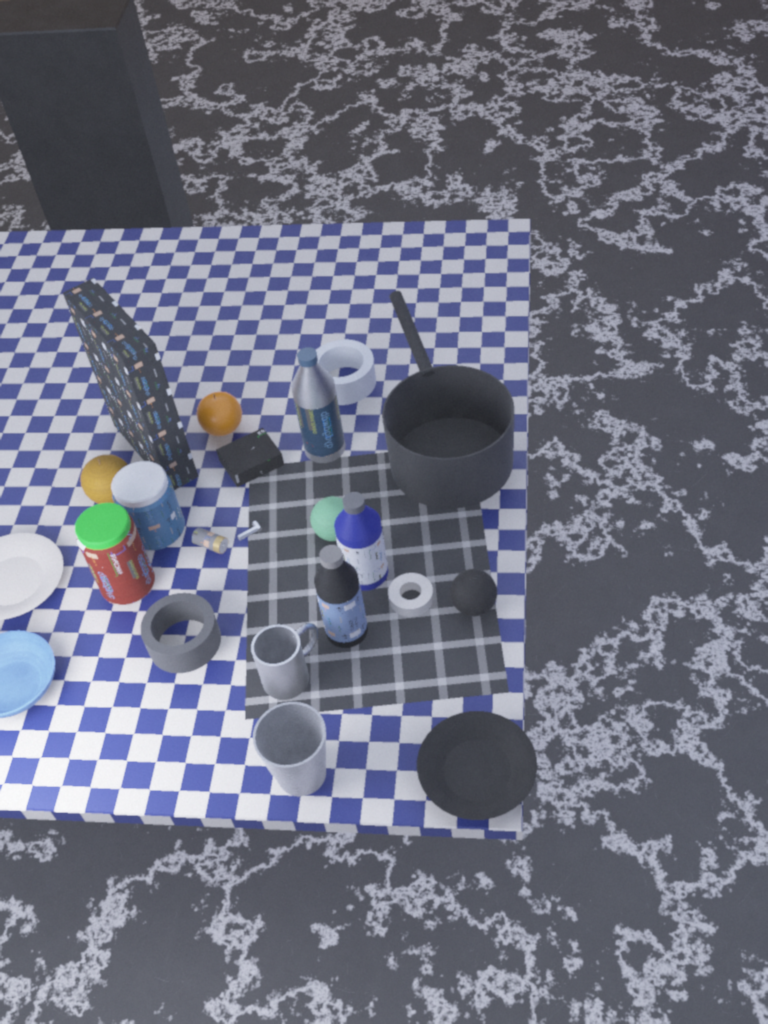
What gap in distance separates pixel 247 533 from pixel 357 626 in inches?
10.74

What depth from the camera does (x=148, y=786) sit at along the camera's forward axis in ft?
5.000

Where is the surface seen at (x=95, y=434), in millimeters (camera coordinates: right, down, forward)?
(-486, -130, 1957)

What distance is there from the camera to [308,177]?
347.3 cm

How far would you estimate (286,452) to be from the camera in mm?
1889

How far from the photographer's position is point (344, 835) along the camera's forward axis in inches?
83.47

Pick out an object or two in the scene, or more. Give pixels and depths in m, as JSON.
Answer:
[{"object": "bottle", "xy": [362, 541], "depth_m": 1.608}]

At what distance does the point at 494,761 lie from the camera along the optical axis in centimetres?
149.6

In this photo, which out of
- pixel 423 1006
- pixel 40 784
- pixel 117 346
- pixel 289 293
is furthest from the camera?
pixel 289 293

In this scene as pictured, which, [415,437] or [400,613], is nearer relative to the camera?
[400,613]

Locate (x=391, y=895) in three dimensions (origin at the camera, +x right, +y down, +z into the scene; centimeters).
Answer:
(1.3, 67.3, 204.0)

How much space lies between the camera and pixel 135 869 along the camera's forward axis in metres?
2.116

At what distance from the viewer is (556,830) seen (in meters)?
2.088

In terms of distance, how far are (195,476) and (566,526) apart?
96.9 centimetres

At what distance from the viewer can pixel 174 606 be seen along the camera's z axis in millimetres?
1662

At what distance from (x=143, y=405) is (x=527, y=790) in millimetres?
778

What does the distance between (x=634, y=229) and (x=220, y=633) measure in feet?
6.552

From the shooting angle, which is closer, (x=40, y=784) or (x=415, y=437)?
(x=40, y=784)
